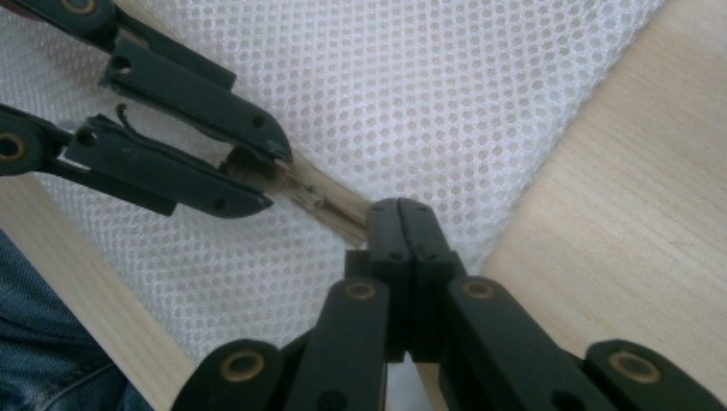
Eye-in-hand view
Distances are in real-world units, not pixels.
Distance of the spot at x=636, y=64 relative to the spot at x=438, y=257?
It comes to 90 mm.
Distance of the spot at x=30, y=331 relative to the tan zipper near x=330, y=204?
It comes to 225 mm.
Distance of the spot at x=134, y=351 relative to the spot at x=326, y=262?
It comes to 82 mm.
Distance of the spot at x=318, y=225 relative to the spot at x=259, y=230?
It comes to 19 mm.
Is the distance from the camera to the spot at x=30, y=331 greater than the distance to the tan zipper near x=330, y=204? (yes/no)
Yes.
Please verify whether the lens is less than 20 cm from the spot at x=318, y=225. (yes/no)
Yes.
